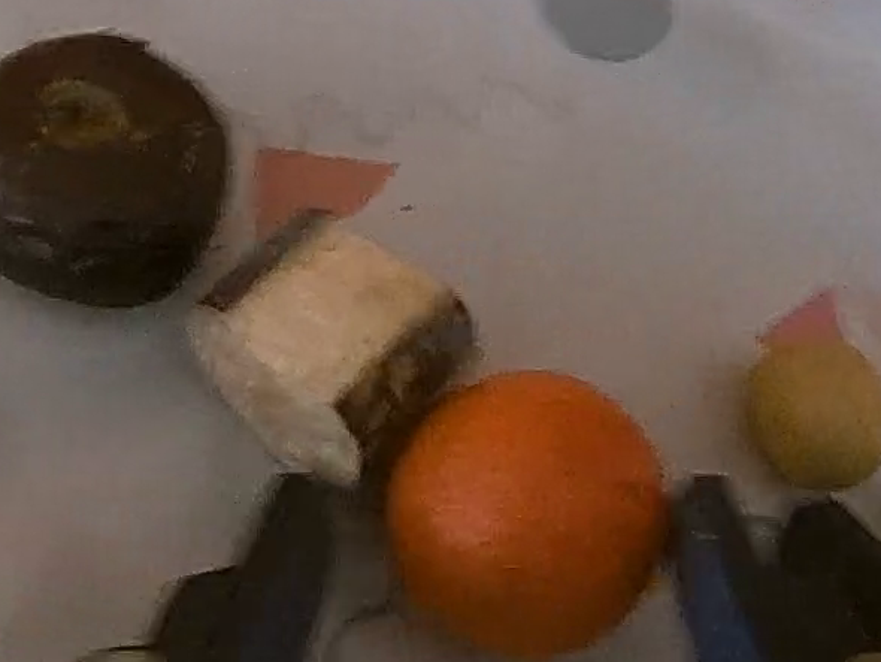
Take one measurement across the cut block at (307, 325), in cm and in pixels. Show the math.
Actual size ~ 2.9 cm
Endpoints: (240, 266), (414, 421)
Size in pixels = sqrt((414 - 240)**2 + (421 - 266)**2) = 233 px
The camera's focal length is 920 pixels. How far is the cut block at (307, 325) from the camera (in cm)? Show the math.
Depth = focal length * actual size / size in pixels = 920 * 2.9 / 233 = 11.5 cm
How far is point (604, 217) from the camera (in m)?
0.17
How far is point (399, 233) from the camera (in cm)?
15.3
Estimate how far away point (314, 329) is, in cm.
11.0
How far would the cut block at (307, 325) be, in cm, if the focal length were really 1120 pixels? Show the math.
Depth = focal length * actual size / size in pixels = 1120 * 2.9 / 233 = 13.9 cm
